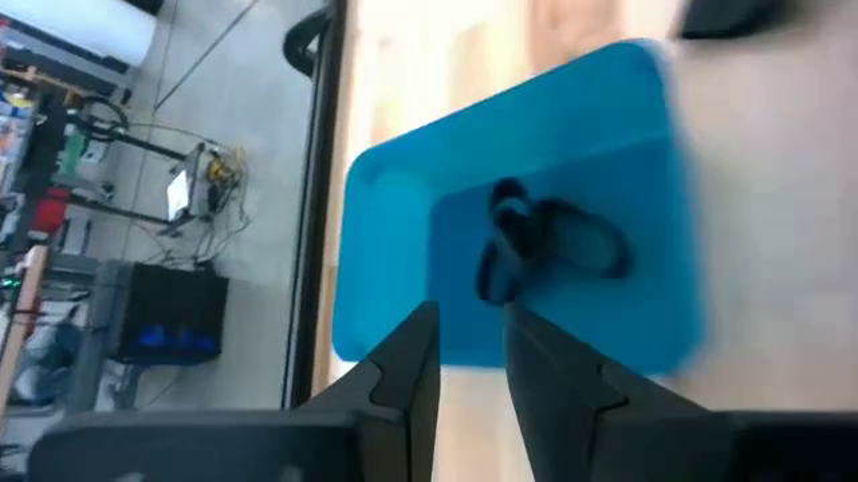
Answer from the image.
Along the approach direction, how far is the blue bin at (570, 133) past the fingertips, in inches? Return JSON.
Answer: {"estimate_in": 5}
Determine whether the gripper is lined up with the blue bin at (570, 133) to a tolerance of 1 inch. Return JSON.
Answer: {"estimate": false}
